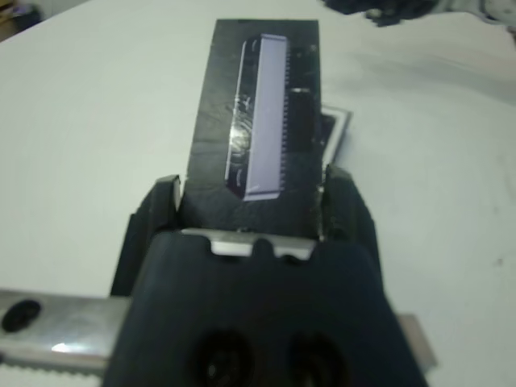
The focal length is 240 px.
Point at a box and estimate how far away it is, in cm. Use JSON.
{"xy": [253, 177], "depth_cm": 9.8}
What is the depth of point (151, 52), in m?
0.36
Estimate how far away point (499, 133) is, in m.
0.25
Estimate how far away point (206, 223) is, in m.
0.09
